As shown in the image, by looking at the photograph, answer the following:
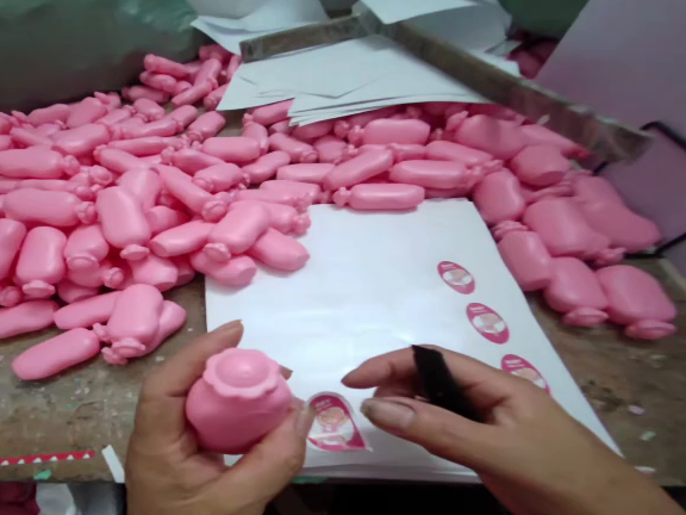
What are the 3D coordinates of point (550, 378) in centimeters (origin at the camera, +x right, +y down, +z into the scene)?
(14.4, 11.8, 31.0)

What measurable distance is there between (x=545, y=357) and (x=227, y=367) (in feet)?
0.929

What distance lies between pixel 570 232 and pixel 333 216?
207mm

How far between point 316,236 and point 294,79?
0.383 metres

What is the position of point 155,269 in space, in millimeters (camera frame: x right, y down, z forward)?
(-167, 10, 310)

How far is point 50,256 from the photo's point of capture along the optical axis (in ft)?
0.920

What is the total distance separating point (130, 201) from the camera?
312mm

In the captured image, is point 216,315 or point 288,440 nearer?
point 288,440

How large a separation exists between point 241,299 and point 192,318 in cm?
5.3

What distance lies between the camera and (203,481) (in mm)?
117

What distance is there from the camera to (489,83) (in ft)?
1.673

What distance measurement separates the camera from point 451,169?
0.468 metres

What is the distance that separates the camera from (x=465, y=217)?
0.453m

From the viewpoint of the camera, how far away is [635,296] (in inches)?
15.71

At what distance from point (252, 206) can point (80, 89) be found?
1.603 ft

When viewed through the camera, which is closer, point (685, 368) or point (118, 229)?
point (118, 229)

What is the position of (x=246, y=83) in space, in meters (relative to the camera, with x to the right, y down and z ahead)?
(-0.157, -0.354, 0.633)

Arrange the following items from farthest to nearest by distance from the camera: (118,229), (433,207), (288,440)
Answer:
(433,207) → (118,229) → (288,440)

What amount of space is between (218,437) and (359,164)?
397 millimetres

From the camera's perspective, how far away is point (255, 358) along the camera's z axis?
0.388 feet

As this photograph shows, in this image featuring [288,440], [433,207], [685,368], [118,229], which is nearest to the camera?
[288,440]

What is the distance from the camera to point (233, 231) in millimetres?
333
